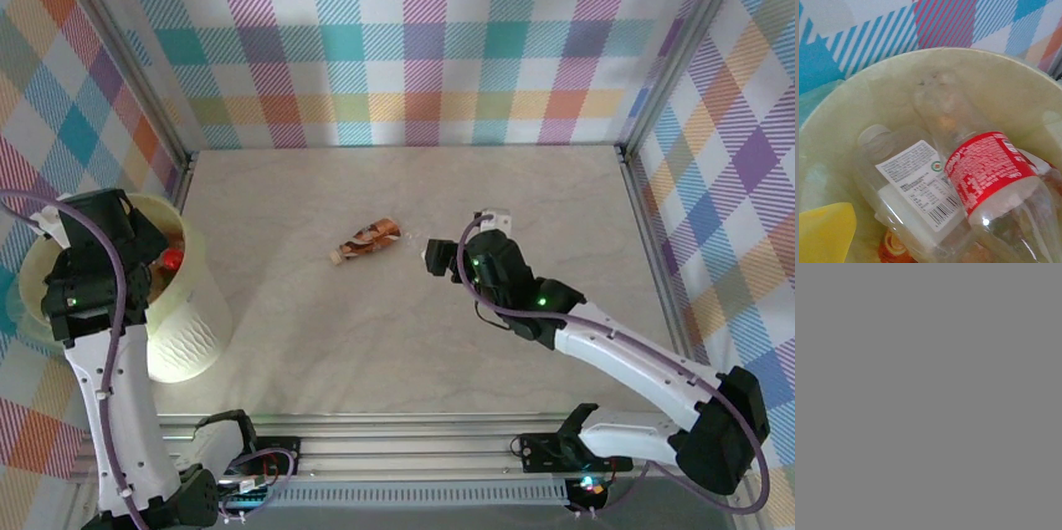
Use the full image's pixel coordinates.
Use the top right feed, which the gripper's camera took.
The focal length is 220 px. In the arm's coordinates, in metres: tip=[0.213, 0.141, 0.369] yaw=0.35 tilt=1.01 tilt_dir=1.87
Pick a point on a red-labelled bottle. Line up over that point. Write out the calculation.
Red-labelled bottle: pixel (988, 175)
Going straight down, the gripper lands at: (952, 238)
Offset right in the image ≈ 0.023 m
Offset up in the image ≈ 0.035 m
Image right, in the arm's axes = (cos(yaw), sin(yaw)) = (cos(0.35), sin(0.35)) = (0.939, 0.343)
Image up, in the arm's axes = (-sin(yaw), cos(yaw)) = (-0.343, 0.939)
Move = offset right × image right + offset up × image up = 0.023 × (0.939, 0.343) + 0.035 × (-0.343, 0.939) = (0.010, 0.041) m
Goal = tip + move = (0.213, 0.141) + (0.010, 0.041) = (0.223, 0.182) m
Distance to move = √(0.010² + 0.041²) = 0.042 m
Lined up before the move (within 0.02 m)? 0.042 ≥ 0.02, so no
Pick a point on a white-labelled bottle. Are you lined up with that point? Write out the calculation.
White-labelled bottle: pixel (915, 181)
Going straight down, the gripper lands at: (952, 238)
Offset right in the image ≈ -0.036 m
Offset up in the image ≈ 0.048 m
Image right, in the arm's axes = (cos(yaw), sin(yaw)) = (cos(0.35), sin(0.35)) = (0.939, 0.343)
Image up, in the arm's axes = (-sin(yaw), cos(yaw)) = (-0.343, 0.939)
Move = offset right × image right + offset up × image up = -0.036 × (0.939, 0.343) + 0.048 × (-0.343, 0.939) = (-0.050, 0.033) m
Goal = tip + move = (0.213, 0.141) + (-0.050, 0.033) = (0.163, 0.174) m
Distance to move = √((-0.050)² + 0.033²) = 0.060 m
Lined up (within 0.02 m)? 0.060 ≥ 0.02, so no
